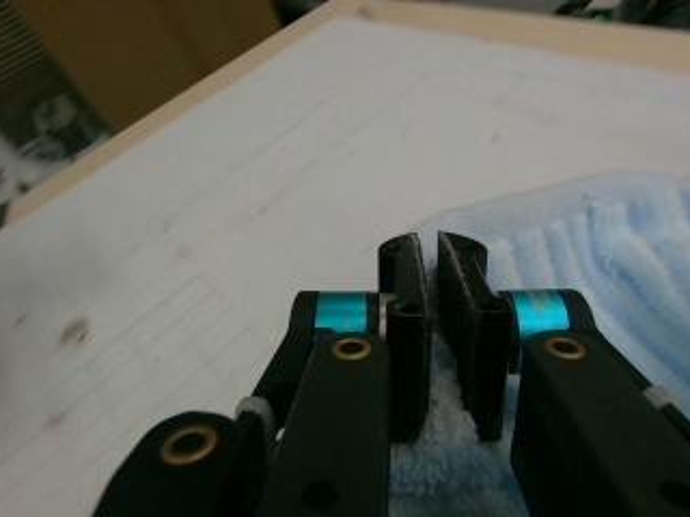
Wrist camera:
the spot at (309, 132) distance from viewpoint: 336 millimeters
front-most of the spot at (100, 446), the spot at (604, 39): The spot at (100, 446)
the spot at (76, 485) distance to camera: 206 millimeters
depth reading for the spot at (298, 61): 428 millimeters
